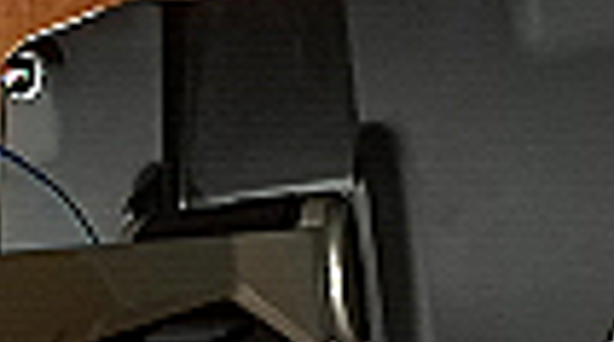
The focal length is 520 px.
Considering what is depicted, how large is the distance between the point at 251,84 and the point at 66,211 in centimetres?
22.4

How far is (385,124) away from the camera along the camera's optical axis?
0.408 m

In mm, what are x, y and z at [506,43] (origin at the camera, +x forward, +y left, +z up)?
(397, -147, 93)

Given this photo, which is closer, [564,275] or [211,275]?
[211,275]

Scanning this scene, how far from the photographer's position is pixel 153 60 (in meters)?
0.511

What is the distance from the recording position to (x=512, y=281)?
1.177 ft

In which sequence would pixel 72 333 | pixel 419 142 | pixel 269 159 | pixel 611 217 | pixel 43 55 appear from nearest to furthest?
pixel 72 333 < pixel 611 217 < pixel 419 142 < pixel 269 159 < pixel 43 55

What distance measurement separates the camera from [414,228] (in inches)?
15.07

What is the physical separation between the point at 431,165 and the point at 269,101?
0.170m

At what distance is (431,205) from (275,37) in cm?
23.1

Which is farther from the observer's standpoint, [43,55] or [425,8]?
[43,55]

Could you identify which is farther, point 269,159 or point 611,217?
point 269,159

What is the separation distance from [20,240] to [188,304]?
0.394 m

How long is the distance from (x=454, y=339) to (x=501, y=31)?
0.744 feet

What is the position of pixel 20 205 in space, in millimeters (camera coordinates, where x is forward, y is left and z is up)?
(540, 302, -37)

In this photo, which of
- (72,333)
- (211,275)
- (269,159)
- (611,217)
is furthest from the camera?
(269,159)

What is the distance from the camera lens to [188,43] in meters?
0.545

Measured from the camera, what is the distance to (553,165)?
0.369 meters

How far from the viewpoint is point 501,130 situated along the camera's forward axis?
38.5cm

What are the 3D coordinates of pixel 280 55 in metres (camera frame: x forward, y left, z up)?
(0.499, 0.025, 0.108)

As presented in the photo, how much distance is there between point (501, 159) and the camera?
1.247ft

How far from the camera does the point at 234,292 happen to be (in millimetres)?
258

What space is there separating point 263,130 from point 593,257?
28.0 centimetres
